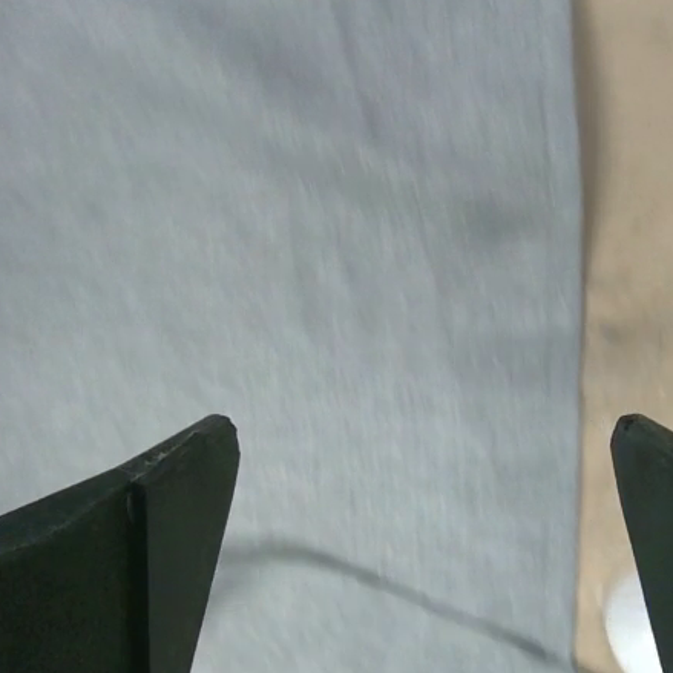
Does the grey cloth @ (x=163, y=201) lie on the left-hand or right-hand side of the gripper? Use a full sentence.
To line up with the grey cloth, the gripper must shift left.

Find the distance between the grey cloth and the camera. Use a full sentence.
The camera sees the grey cloth at a depth of 10.3 in.

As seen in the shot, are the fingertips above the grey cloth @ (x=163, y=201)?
No.

